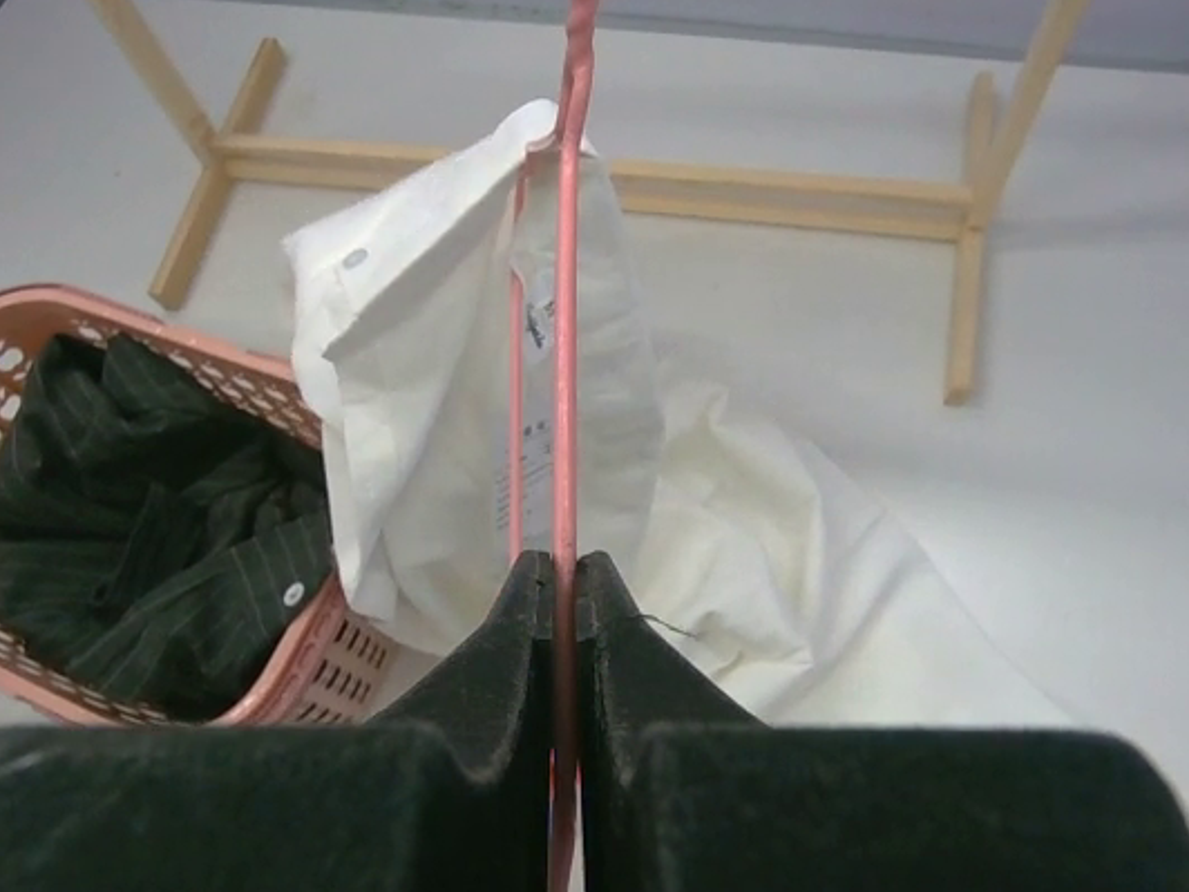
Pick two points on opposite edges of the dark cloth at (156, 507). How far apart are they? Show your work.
True span ≈ 16.2 cm
Endpoints: (56, 669), (221, 403)
Span in the image = √((221 − 56)² + (669 − 403)²) = 313 px
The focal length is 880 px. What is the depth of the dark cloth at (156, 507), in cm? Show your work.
Depth = focal length × true span / span in the image = 880 × 16.2 / 313 = 45.5 cm
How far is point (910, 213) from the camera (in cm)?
61.1
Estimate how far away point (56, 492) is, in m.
0.482
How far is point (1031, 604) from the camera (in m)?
0.518
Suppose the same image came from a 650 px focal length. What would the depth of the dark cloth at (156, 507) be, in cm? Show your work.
Depth = focal length × true span / span in the image = 650 × 16.2 / 313 = 33.6 cm
